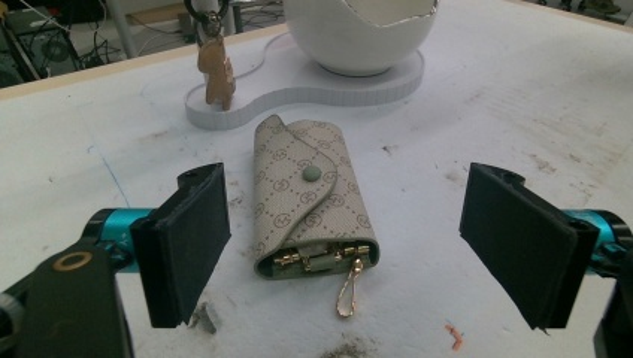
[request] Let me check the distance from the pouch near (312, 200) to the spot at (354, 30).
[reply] Best guess: 154 millimetres.
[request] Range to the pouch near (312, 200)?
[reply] It's about 165 millimetres away.
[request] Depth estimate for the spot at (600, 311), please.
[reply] Somewhere near 160 millimetres.
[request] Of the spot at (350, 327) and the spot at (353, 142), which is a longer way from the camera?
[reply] The spot at (353, 142) is more distant.
